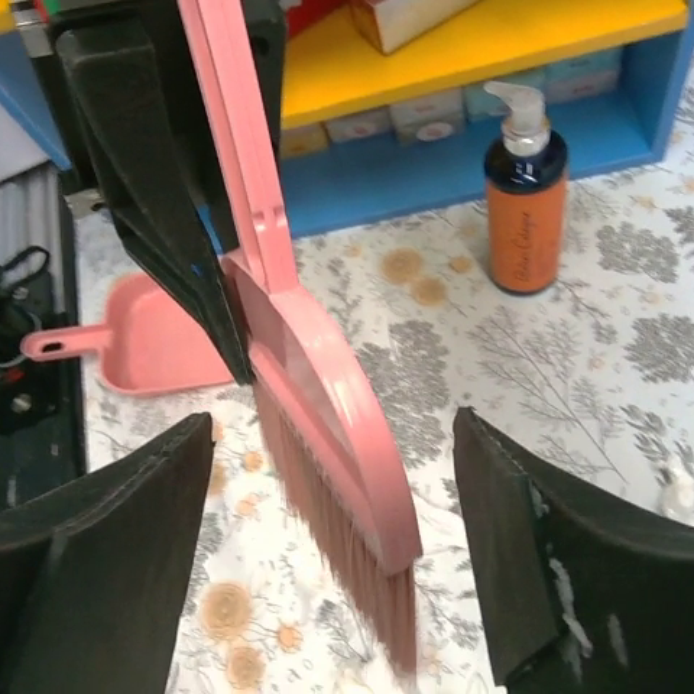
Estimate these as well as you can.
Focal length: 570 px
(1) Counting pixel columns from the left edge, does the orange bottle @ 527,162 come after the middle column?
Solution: Yes
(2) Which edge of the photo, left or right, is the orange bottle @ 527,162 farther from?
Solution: Left
